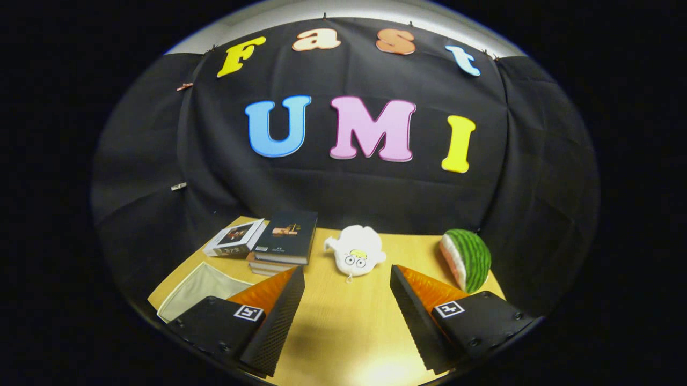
### Which is farther away in this picture, the spot at pixel x=348, y=221 or the watermelon slice at x=468, y=258?
(A) the spot at pixel x=348, y=221
(B) the watermelon slice at x=468, y=258
A

### If I'm looking through this camera, how far away is the plush toy at x=356, y=250?
(A) 502 mm
(B) 785 mm
A

### How far away from the viewer does the spot at pixel x=407, y=191 sit?
(A) 796 mm
(B) 409 mm
A

### Give me the depth of the spot at pixel x=437, y=211.
(A) 833 mm
(B) 443 mm
(C) 235 mm
(D) 125 mm
A

### Tell me which of the spot at pixel x=312, y=218 and the spot at pixel x=351, y=319 sits nearer to the lens.
(A) the spot at pixel x=351, y=319
(B) the spot at pixel x=312, y=218
A

### How far into the scene is the spot at pixel x=399, y=321, counting from the camera?
(A) 539 mm
(B) 331 mm
B

### the camera and the spot at pixel x=474, y=266 less than 300 mm apart?
(A) No
(B) Yes
A

